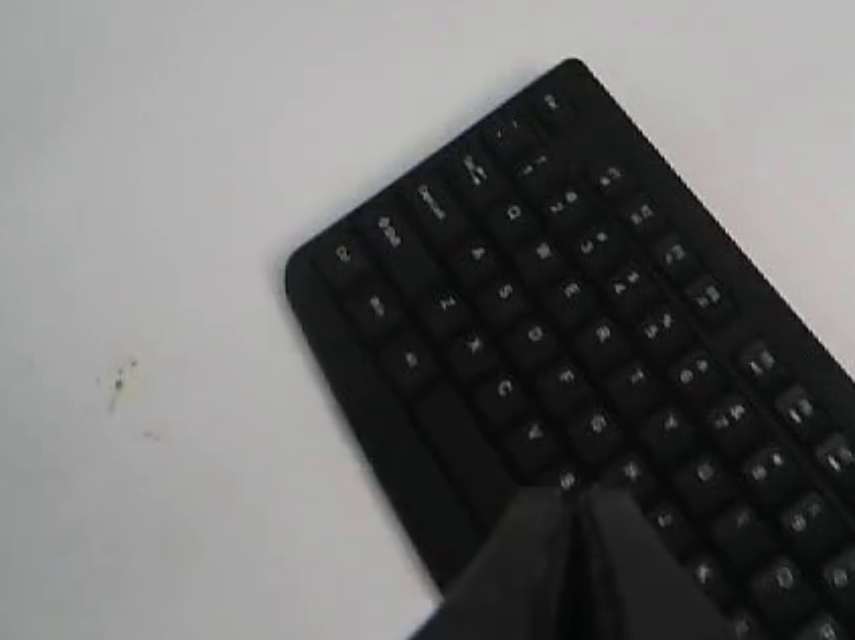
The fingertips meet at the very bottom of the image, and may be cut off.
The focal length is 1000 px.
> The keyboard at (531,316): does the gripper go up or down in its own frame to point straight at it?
Down.
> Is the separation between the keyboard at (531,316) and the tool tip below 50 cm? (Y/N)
Y.
